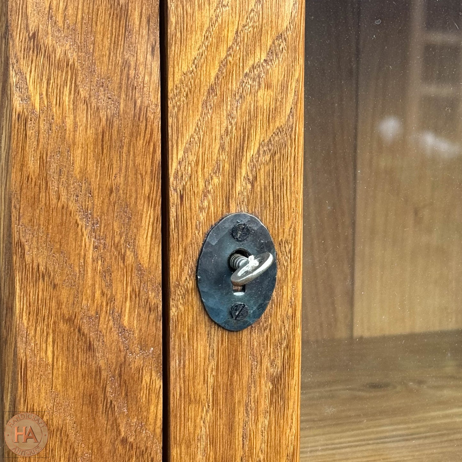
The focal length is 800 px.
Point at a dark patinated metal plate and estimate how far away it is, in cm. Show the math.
Pixel: (221, 271)
Endpoints: (232, 329), (238, 213)
Size in pixels = sqrt((238 - 232)**2 + (329 - 213)**2) = 116 px
Real size ~ 5.2 cm
Distance = focal length * real size / size in pixels = 800 * 5.2 / 116 = 35.9 cm
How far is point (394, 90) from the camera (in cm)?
40.5
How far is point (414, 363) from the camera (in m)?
0.427
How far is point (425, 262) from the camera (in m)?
0.423
